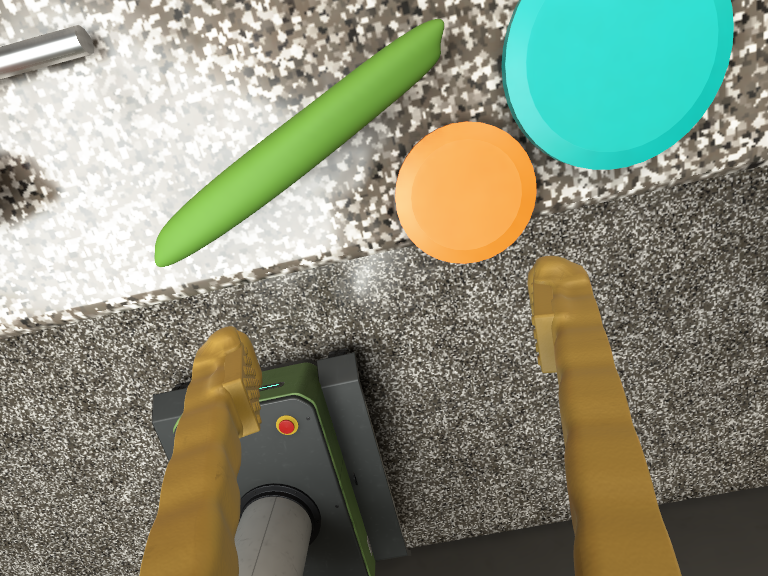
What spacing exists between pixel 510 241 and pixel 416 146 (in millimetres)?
87

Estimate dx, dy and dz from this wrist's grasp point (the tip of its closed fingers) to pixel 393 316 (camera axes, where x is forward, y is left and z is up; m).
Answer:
(1.037, -0.021, -0.058)

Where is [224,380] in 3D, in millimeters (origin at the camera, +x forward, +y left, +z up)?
(138, 45, -26)

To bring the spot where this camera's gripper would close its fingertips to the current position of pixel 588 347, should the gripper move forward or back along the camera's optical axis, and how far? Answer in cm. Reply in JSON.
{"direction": "back", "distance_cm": 6.2}

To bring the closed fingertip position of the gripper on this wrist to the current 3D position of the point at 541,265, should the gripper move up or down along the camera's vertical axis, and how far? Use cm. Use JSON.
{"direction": "up", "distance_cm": 2.0}

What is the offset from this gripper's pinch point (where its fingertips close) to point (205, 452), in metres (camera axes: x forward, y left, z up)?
(-0.065, 0.042, -0.024)

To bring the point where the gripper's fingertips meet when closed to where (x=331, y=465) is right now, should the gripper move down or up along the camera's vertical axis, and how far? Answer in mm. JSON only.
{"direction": "down", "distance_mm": 378}

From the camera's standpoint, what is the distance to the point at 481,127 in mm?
297

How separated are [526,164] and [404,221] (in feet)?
0.28

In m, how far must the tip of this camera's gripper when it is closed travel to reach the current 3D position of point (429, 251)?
0.16

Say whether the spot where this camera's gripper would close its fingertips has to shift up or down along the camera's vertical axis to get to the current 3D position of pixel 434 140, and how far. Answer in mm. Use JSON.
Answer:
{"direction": "up", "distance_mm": 103}

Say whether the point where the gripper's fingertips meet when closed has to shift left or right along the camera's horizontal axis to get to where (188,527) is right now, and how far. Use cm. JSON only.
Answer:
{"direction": "left", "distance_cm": 3.7}

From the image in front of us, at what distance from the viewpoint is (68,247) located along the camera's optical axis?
0.33 metres

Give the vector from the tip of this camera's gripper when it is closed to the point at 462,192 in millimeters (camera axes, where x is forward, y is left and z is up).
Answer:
(134, -47, 73)

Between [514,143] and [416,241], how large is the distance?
8.6 centimetres

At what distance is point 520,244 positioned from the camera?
1.15 meters

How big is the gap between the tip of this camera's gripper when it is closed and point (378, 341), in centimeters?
106.6

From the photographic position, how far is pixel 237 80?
0.30 meters

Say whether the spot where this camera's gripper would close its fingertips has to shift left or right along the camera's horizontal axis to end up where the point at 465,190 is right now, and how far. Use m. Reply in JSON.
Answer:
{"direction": "right", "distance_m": 0.049}

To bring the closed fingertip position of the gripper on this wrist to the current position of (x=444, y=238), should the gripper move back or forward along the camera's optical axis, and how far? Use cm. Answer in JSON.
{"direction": "forward", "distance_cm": 14.4}
